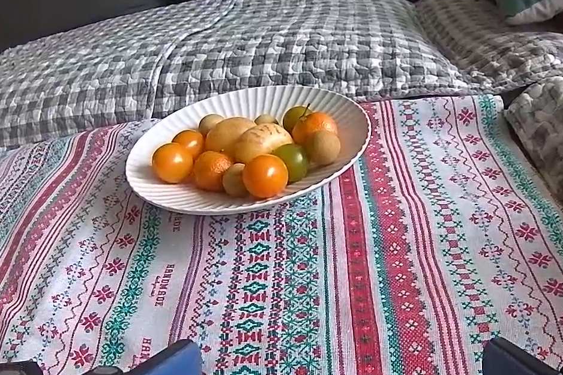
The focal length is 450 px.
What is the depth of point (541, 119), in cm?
39.7
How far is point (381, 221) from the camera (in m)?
0.32
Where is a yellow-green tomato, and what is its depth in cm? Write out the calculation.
Location: (293, 155)
Edges: (285, 145), (303, 177)
Size in the image = √((303 − 285)² + (177 − 145)²) = 37 px
True size ≈ 2.9 cm
Depth = focal length × true size ÷ size in the image = 450 × 2.9 ÷ 37 = 35.3 cm
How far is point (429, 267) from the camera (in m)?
0.30
